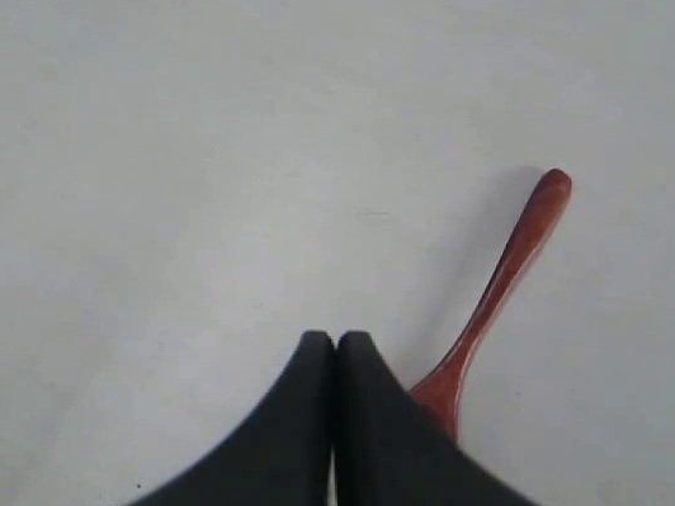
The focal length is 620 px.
Query: For this photo, is point (28, 505) or point (423, 34) closer to the camera? Reply in plain English.
Result: Going with point (28, 505).
Query: For this photo, is point (249, 383) or point (371, 415) closer to the camera? Reply in plain English.
Result: Going with point (371, 415).
Query: Where along the depth axis is point (67, 324), counting from the camera (mm)? Reply in plain English.
Result: 302 mm.
